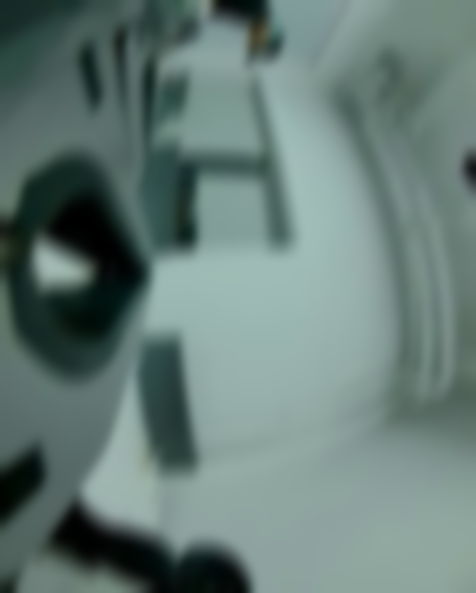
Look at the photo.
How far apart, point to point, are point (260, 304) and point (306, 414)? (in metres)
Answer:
0.778
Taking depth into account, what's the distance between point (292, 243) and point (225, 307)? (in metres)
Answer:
0.628
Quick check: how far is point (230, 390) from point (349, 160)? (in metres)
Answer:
2.171
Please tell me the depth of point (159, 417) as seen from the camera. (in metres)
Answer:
0.861
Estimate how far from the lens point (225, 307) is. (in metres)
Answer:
1.073
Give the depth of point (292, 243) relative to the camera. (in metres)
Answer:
1.210
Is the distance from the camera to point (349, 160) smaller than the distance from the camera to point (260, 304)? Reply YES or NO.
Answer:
NO
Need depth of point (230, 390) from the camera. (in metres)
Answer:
1.061
